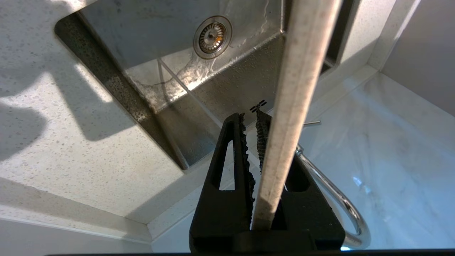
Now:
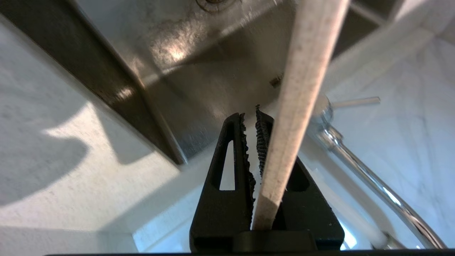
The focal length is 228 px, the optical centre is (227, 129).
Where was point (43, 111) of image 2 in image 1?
[116, 132]
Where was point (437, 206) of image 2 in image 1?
[372, 199]
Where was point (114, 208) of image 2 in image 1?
[138, 199]
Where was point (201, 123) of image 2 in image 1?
[199, 139]
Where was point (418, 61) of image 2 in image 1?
[365, 91]
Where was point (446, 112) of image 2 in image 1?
[383, 130]
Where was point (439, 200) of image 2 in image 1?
[373, 194]
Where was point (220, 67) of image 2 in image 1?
[214, 98]
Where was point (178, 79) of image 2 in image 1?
[182, 107]
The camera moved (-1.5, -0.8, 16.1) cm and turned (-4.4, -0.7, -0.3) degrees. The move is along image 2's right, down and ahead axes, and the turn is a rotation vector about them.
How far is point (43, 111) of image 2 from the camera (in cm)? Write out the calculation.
Same point in image 1: (116, 132)
Lens distortion: small
Corrected for the turn = (116, 132) rotated by (4.4, 0.7, 0.3) degrees = (119, 114)
Parallax in x = 119 - 43 = 76 px
Pixels from centre = 119 - 227 = -108 px
Depth = (focal length * move right - pixels from centre * move ahead) / parallax = (228 * (-1.5) - (-108) * 16.1) / 76 = (-342 - (-1738.8)) / 76 = 1396.8 / 76 = 18.4 cm
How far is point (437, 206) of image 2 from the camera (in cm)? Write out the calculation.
Same point in image 1: (372, 199)
Lens distortion: too large to triangulate
Estimated depth ≈ 41.0 cm
